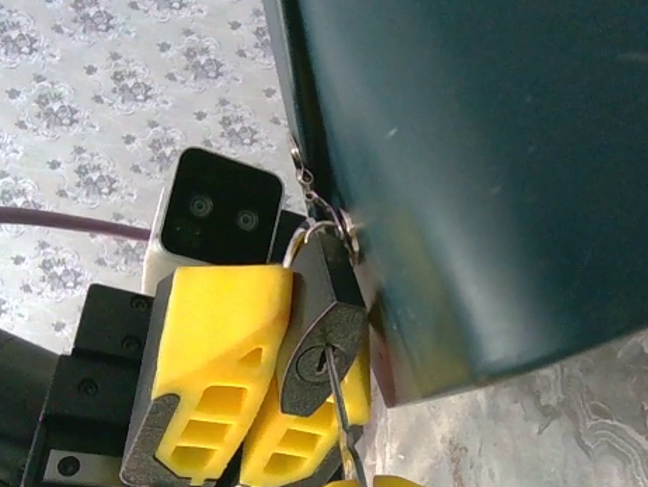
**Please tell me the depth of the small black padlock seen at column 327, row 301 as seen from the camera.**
about 108 mm

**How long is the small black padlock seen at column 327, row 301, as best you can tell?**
about 40 mm

